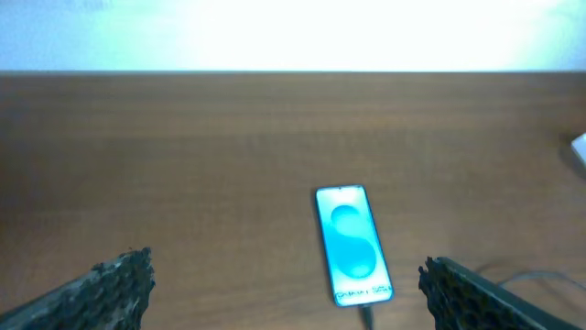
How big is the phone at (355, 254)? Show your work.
Actual size ≈ 15.9 cm
Edges: (343, 186), (365, 303)
Size in pixels = √((365 − 343)² + (303 − 186)²) = 119 px
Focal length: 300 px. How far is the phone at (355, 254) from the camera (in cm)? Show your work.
Distance = focal length × actual size ÷ size in pixels = 300 × 15.9 ÷ 119 = 40.1 cm
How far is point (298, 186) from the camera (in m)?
0.448
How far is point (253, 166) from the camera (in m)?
0.458
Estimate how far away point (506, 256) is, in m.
0.422
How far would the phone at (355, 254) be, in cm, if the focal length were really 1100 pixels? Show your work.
Distance = focal length × actual size ÷ size in pixels = 1100 × 15.9 ÷ 119 = 147.0 cm
